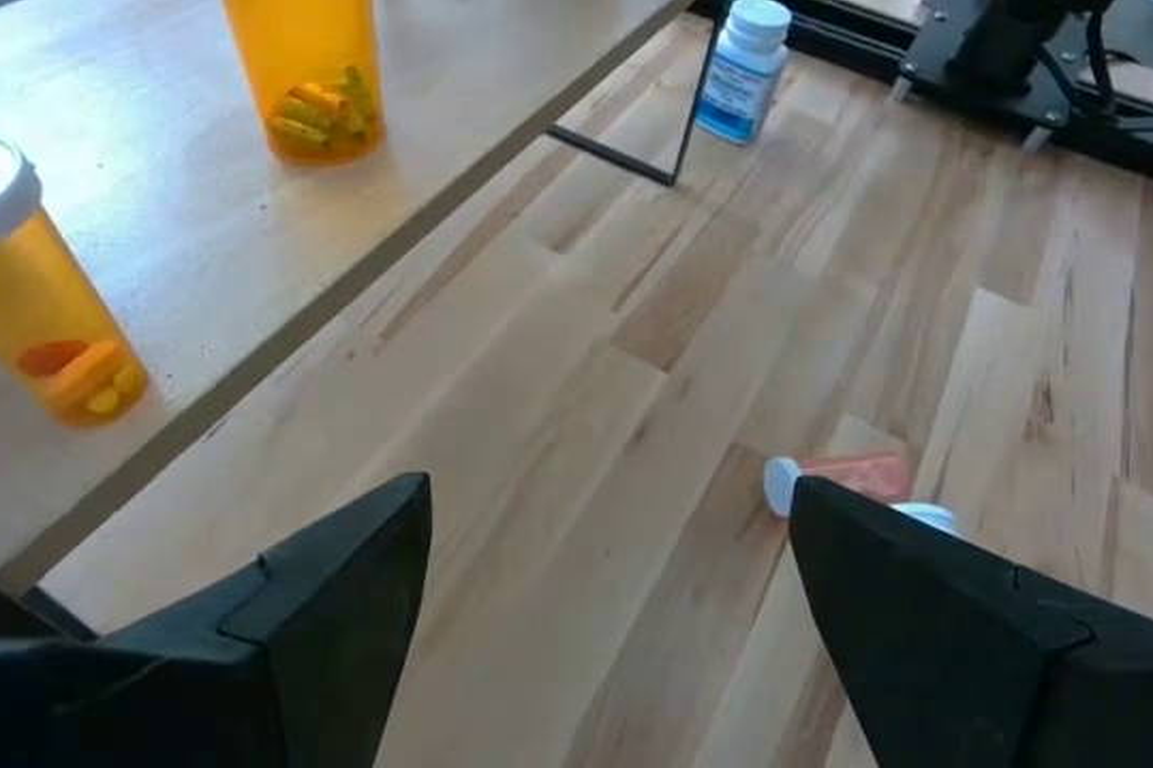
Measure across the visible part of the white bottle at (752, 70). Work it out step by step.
Physical size ≈ 4.6 cm
Edge pixels: (713, 58), (778, 79)
Size in pixels = √((778 − 713)² + (79 − 58)²) = 68 px
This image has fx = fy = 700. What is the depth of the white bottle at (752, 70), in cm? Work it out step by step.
Depth = focal length × physical size / size in pixels = 700 × 4.6 / 68 = 47.4 cm
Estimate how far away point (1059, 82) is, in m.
0.514
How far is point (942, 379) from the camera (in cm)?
38.1
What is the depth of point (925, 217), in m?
0.465
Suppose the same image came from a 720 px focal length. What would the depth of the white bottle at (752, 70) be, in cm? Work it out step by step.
Depth = focal length × physical size / size in pixels = 720 × 4.6 / 68 = 48.7 cm
